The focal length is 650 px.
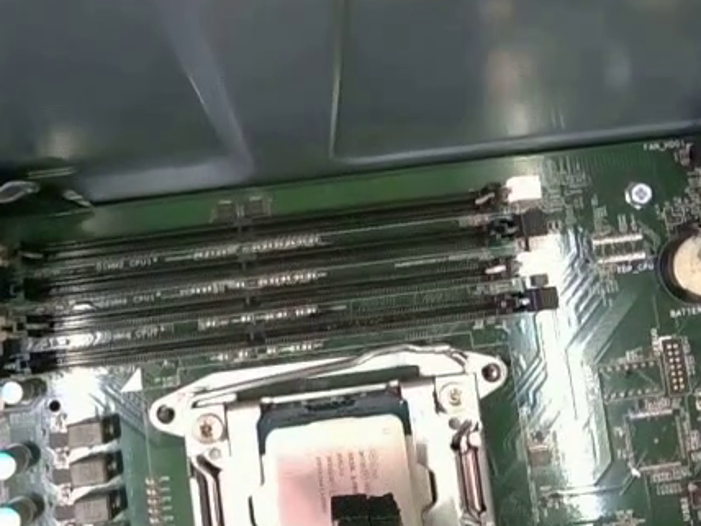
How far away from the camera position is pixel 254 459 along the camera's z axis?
17.8cm

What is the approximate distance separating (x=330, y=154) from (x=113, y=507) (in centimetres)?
11.5

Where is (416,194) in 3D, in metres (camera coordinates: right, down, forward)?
(0.019, -0.020, 0.192)

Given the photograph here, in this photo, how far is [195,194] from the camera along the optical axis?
190 millimetres

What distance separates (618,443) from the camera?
19.0 cm

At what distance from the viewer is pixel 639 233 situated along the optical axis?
19.6 cm

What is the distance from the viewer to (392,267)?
19.0cm

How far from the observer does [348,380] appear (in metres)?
0.18

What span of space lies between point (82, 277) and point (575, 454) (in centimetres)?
15.1

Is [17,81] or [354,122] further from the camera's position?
[354,122]

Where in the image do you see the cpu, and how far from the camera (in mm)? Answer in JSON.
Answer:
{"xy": [330, 461], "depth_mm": 177}

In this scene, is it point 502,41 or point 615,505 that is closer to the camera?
point 502,41

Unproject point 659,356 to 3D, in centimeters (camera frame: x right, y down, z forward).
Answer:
(9.1, 2.7, 19.3)

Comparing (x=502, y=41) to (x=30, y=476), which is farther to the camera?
(x=30, y=476)

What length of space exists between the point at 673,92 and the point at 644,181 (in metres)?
0.04

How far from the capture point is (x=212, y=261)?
0.19 m

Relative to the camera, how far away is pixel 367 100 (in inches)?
5.47

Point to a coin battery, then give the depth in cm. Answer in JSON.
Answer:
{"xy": [700, 264], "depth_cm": 19.0}

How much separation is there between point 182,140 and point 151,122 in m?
0.02
